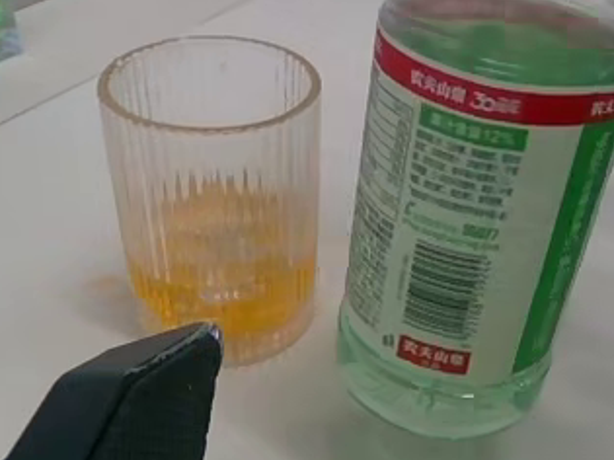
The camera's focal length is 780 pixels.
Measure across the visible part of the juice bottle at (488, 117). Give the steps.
Real size ~ 6.1 cm
Edge pixels: (373, 80), (613, 159)
Apparent size = sqrt((613 - 373)**2 + (159 - 80)**2) = 253 px
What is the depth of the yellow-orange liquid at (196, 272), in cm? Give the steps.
Real size ~ 6.4 cm
Edge pixels: (129, 272), (314, 272)
Apparent size = 314 - 129 = 185 px
Distance = focal length * real size / apparent size = 780 * 6.4 / 185 = 27.0 cm
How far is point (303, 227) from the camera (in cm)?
26.8
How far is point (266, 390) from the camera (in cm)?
27.6
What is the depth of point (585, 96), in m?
0.170
